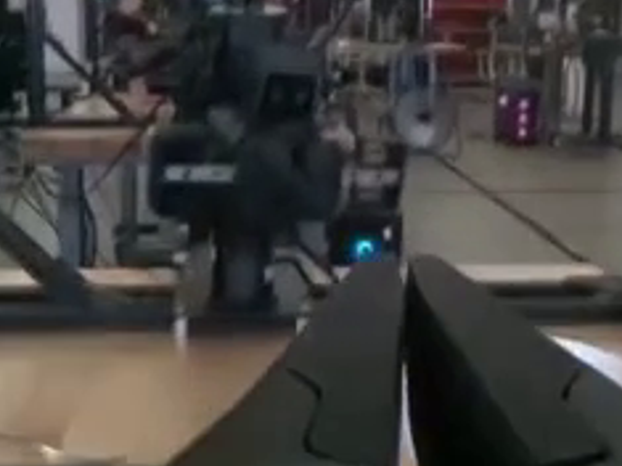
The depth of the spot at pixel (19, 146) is 182.6 cm.
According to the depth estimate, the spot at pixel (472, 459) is 7.9 cm from the camera.
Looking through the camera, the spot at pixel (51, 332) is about 79.7 cm away.
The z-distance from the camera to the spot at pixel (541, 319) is 83.5 cm.
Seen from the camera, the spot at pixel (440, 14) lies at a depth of 466.5 cm.
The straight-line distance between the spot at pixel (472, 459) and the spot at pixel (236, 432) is 2.5 cm.
